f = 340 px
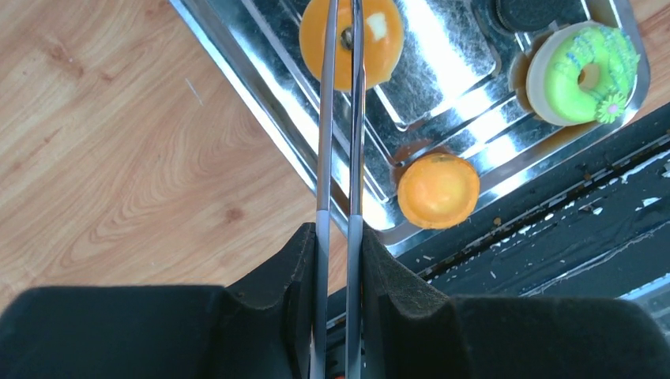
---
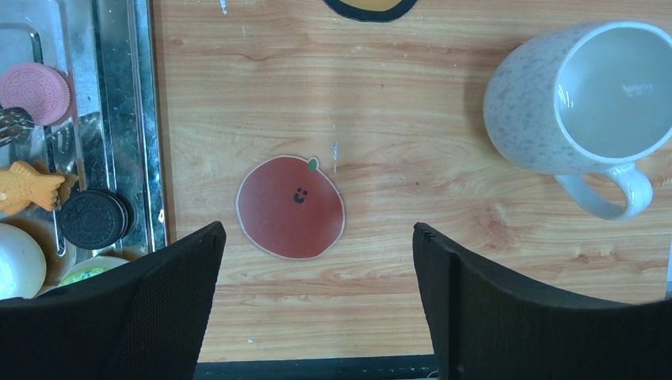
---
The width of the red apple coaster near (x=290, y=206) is 8.1 centimetres.
